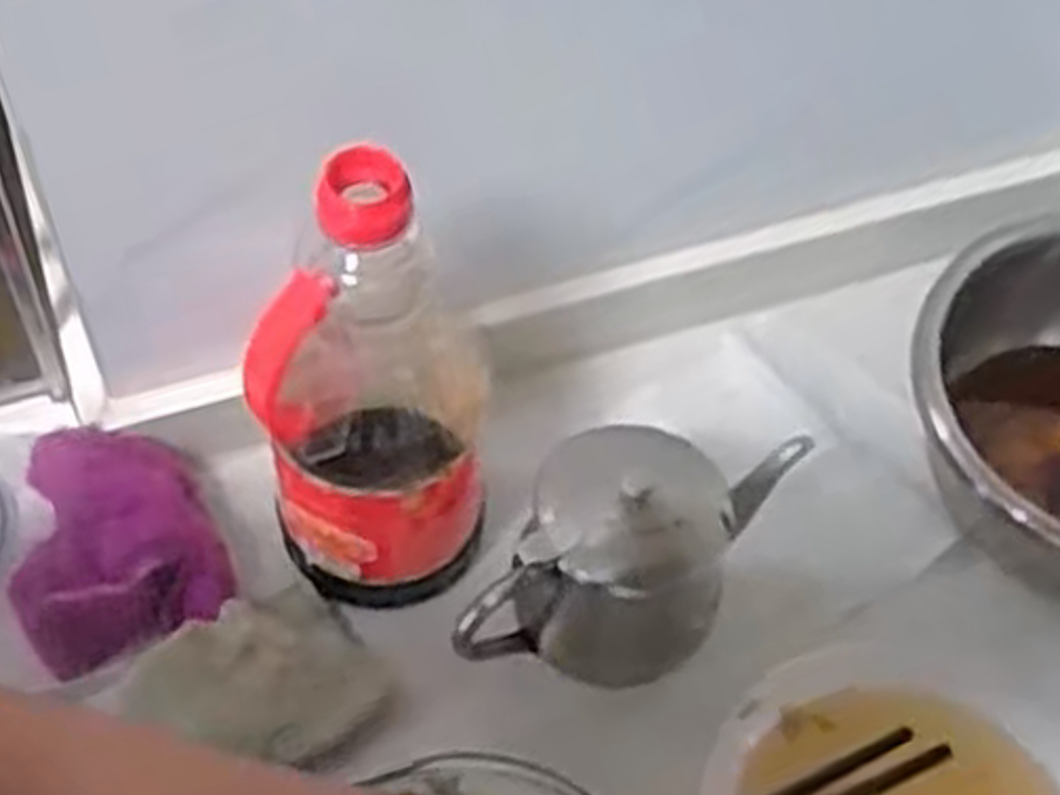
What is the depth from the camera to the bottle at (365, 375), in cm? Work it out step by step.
Edge pixels: (323, 164), (442, 595)
Physical size parallel to the image plane ≈ 19.2 cm
Size in the image = √((442 − 323)² + (595 − 164)²) = 447 px
Focal length ≈ 1440 px
Distance from the camera = focal length × physical size ÷ size in the image = 1440 × 19.2 ÷ 447 = 61.9 cm
